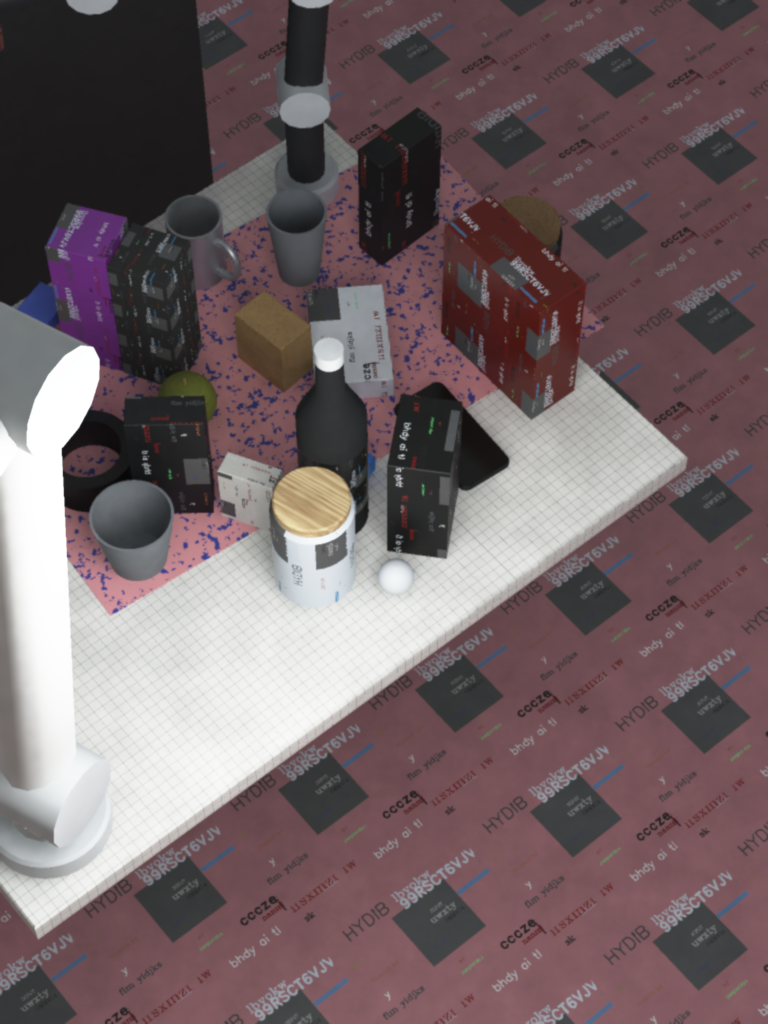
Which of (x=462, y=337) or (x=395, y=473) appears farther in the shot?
(x=462, y=337)

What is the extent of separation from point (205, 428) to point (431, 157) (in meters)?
0.46

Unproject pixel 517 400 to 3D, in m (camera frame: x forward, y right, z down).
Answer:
(2.654, 0.153, -0.128)

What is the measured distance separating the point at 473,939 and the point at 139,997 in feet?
1.42

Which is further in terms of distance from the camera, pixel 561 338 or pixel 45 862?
pixel 561 338

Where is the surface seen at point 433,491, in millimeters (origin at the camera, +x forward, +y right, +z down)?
(2445, 52, -22)

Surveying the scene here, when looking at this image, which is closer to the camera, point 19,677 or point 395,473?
point 19,677

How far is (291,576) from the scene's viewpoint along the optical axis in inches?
97.35

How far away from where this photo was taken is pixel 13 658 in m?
2.08

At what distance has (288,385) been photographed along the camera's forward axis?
2.67m

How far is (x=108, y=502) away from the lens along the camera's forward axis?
2.52m

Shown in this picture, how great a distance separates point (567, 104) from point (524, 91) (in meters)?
0.07

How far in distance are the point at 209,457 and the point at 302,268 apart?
1.036ft

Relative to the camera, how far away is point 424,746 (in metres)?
3.14

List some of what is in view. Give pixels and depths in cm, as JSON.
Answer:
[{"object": "box", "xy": [399, 186], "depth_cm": 268.5}]

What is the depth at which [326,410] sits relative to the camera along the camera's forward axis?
2387 millimetres

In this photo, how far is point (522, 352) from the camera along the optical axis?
8.449 feet

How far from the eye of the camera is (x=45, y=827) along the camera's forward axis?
2.25 meters
